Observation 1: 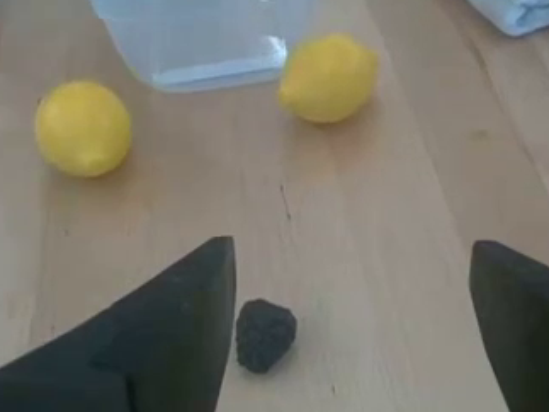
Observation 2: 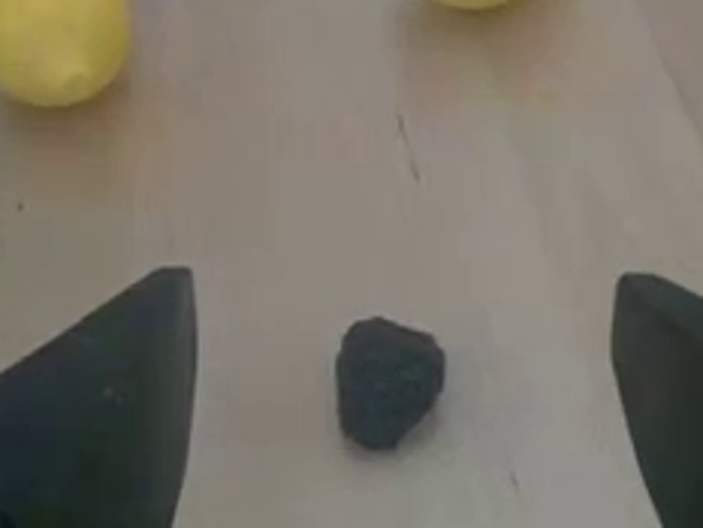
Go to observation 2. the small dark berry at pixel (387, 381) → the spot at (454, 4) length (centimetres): 11.4
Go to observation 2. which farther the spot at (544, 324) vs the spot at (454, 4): spot at (454, 4)
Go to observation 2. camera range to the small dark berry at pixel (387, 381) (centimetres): 21.1
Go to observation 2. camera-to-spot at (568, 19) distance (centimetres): 27.6
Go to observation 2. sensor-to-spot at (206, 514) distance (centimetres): 21.1
